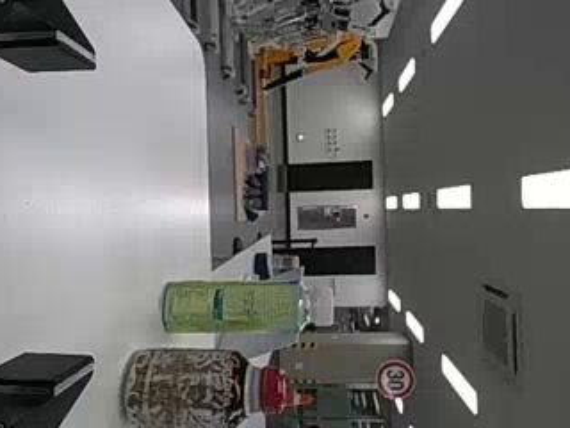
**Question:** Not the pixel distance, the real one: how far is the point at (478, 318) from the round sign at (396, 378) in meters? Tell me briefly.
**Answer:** Estimated: 1.21 meters.

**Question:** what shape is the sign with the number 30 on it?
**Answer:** it's round.

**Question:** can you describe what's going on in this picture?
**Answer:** it's a sideways view of a big indoor workspace, with a white tabletop in front and two bottles standing near its edge. behind them there's other equipment, including something orange that looks like a robot arm, plus a pale wall with dark panels. rows of bright lights run across a grey ceiling.

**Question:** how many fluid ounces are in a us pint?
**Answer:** 16 fluid ounces

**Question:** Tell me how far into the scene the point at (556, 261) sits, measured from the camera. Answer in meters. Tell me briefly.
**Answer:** Roughly 2.96 meters.

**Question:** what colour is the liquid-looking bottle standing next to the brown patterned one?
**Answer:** it's a light yellowish green.

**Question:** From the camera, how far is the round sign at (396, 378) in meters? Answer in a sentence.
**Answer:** The camera is 4.66 meters from the round sign at (396, 378).

